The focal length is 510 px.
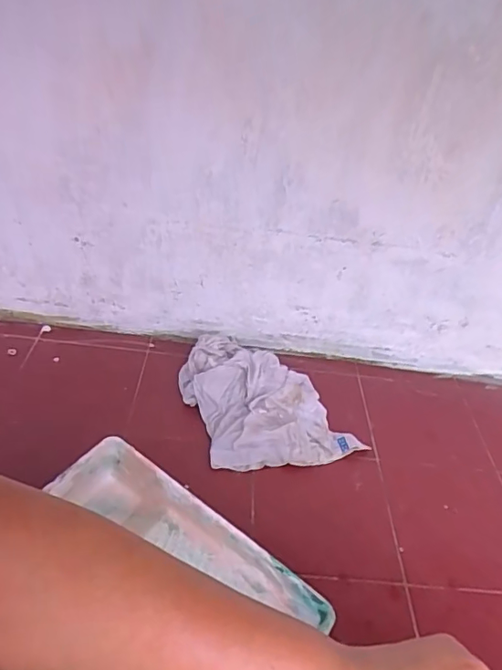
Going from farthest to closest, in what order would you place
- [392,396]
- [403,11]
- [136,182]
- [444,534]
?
1. [392,396]
2. [136,182]
3. [444,534]
4. [403,11]

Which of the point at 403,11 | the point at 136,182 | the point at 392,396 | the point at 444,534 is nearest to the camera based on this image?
the point at 403,11

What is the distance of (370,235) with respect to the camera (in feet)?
2.782

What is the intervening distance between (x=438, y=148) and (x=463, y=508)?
54.2 cm

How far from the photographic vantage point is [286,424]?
80.4 centimetres

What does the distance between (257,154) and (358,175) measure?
161mm

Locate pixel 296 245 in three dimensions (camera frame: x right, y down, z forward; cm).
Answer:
(7.5, -15.0, 85.5)

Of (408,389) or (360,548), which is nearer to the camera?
(360,548)

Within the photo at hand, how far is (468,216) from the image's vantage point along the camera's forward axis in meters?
0.835

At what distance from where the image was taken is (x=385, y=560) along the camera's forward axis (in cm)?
68.0

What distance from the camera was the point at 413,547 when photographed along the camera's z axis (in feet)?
2.307

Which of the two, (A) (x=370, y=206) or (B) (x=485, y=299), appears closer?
(A) (x=370, y=206)

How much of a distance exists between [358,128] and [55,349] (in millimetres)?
609

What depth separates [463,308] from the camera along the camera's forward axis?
0.934 m

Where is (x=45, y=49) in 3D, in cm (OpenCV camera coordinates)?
(-20.0, -27.7, 49.9)

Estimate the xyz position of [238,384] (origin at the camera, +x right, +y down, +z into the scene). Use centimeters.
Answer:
(-2.0, 8.1, 83.6)

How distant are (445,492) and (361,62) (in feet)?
2.059

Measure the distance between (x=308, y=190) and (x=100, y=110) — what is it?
1.087ft

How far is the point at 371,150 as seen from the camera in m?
0.789

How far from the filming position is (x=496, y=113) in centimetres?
74.7

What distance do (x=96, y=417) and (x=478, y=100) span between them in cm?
73.4

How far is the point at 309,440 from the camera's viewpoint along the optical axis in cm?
80.3

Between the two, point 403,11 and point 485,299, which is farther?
point 485,299
